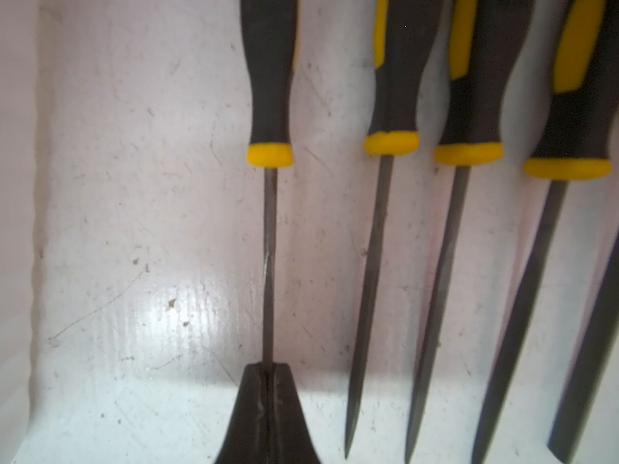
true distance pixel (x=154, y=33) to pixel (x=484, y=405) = 17.7 cm
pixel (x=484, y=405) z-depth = 11.5 cm
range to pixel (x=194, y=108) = 8.4 cm
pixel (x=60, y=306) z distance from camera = 9.2 cm
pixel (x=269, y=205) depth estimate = 8.6 cm
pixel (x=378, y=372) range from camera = 10.9 cm
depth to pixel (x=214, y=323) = 9.9 cm
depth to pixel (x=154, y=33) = 7.8 cm
